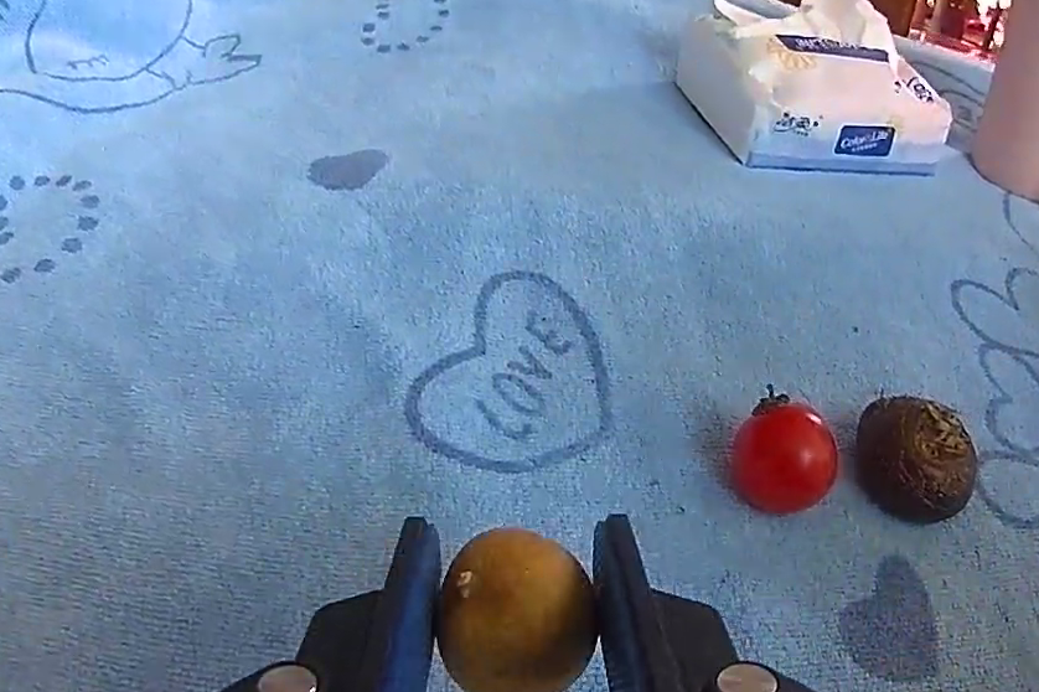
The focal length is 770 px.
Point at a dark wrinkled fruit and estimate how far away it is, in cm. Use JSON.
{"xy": [915, 458], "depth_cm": 18.9}
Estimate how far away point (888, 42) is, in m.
0.356
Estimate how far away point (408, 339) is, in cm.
22.6
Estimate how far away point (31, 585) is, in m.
0.151
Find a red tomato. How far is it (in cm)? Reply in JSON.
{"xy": [784, 458], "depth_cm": 18.5}
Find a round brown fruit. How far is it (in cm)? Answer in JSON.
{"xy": [513, 635], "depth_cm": 10.6}
